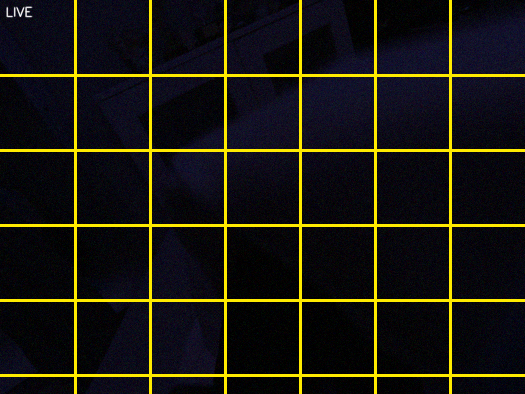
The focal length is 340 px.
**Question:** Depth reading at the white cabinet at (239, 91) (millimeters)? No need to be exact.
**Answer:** 878 mm

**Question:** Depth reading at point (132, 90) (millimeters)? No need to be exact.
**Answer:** 774 mm

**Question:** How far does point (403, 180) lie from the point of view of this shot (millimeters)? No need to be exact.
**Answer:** 66 mm

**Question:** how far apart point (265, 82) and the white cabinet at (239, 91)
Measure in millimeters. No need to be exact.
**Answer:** 80 mm

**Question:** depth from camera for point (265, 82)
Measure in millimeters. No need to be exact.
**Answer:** 901 mm

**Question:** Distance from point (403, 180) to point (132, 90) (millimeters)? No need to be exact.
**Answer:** 825 mm

